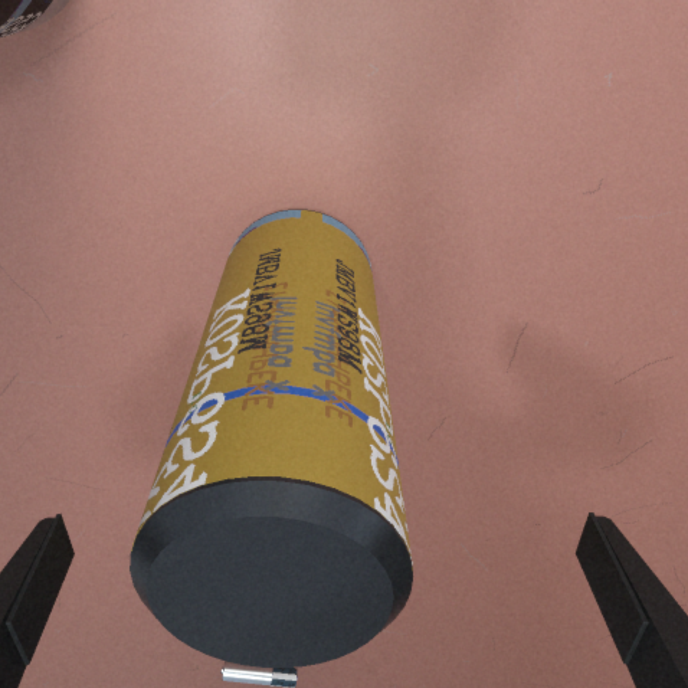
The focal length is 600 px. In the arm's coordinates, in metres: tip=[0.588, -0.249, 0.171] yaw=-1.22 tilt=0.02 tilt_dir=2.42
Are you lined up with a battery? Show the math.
Battery: at (259, 675)
Spot straight below the gripper: (326, 265)
Offset right in the picture ≈ -0.038 m
Offset up in the picture ≈ -0.265 m
Picture right, in the arm's axes = (cos(yaw), sin(yaw)) = (cos(-1.22), sin(-1.22)) = (0.344, -0.939)
Picture up, in the arm's axes = (-sin(yaw), cos(yaw)) = (0.939, 0.344)
Move = offset right * picture right + offset up * picture up = -0.038 * (0.344, -0.939) + (-0.265) * (0.939, 0.344) = (-0.262, -0.055) m
Goal = tip + move = (0.588, -0.249) + (-0.262, -0.055) = (0.326, -0.304) m
Distance to move = sqrt((-0.262)^2 + (-0.055)^2) = 0.268 m
Lined up (within 0.02 m)? 0.268 >= 0.02, so no
